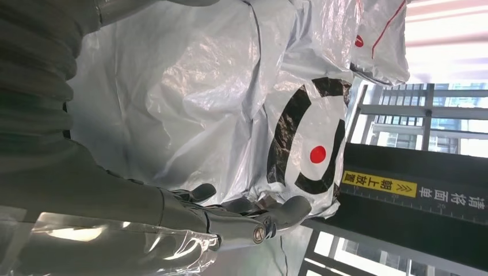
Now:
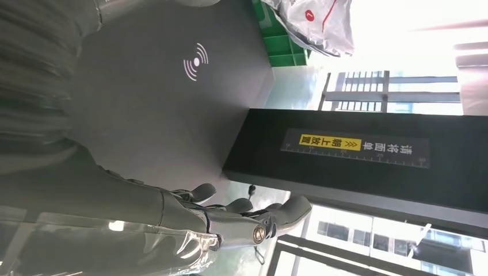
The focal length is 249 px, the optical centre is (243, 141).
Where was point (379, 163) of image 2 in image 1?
[442, 216]
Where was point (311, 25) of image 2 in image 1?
[359, 51]
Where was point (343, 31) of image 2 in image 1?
[395, 56]
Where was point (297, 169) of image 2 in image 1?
[340, 212]
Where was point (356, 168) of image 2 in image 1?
[411, 219]
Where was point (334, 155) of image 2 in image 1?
[383, 200]
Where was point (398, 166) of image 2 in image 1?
[466, 223]
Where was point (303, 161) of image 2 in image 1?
[346, 203]
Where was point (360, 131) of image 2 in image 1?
[415, 174]
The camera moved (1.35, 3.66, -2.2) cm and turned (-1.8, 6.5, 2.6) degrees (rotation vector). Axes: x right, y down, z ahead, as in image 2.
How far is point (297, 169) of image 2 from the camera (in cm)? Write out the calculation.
In image 1: (340, 212)
Lens distortion: small
Without the rotation = (340, 212) rotated by (1.8, -6.5, -2.6) degrees = (311, 198)
Shift in y = 198 - 169 = 29 px
Pixels from centre = 198 - 141 = 57 px
Depth = (focal length × move down - pixels from centre × move ahead) / shift = (249 × 3.66 - 57 × (-2.2)) / 29 = (911.34 - (-125.4)) / 29 = 1036.74 / 29 = 35.7 cm
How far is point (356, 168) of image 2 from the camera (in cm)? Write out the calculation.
In image 1: (411, 219)
Lens distortion: small
Without the rotation = (411, 219) rotated by (1.8, -6.5, -2.6) degrees = (374, 199)
Shift in y = 199 - 168 = 31 px
Pixels from centre = 199 - 141 = 58 px
Depth = (focal length × move down - pixels from centre × move ahead) / shift = (249 × 3.66 - 58 × (-2.2)) / 31 = (911.34 - (-127.6)) / 31 = 1038.94 / 31 = 33.5 cm
